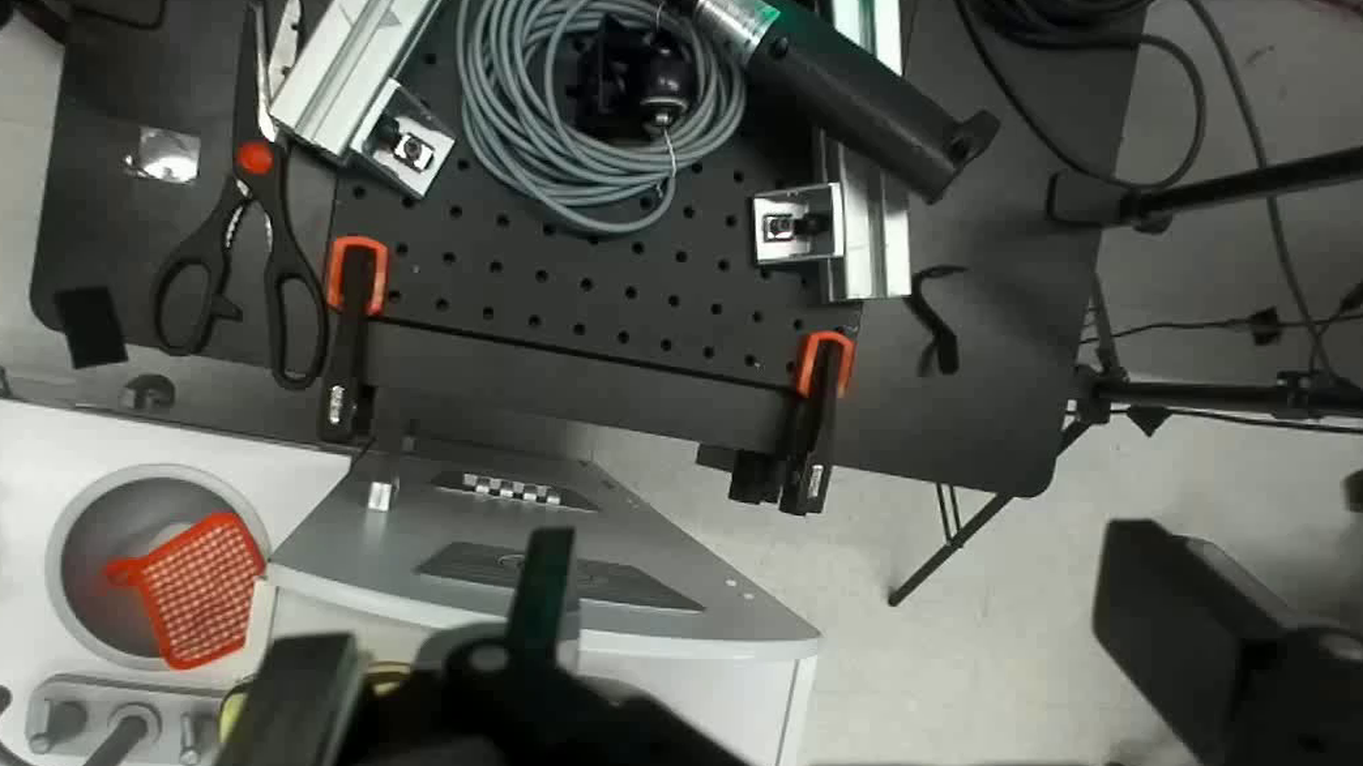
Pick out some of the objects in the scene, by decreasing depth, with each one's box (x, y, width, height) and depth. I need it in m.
1. red mesh strainer: [104, 513, 161, 156]; 0.768 m
2. gray toy sink: [46, 465, 224, 206]; 0.757 m
3. orange black clamp: [779, 331, 75, 184]; 0.555 m
4. black scissors: [151, 1, 177, 389]; 0.497 m
5. orange black clamp: [319, 236, 71, 206]; 0.497 m

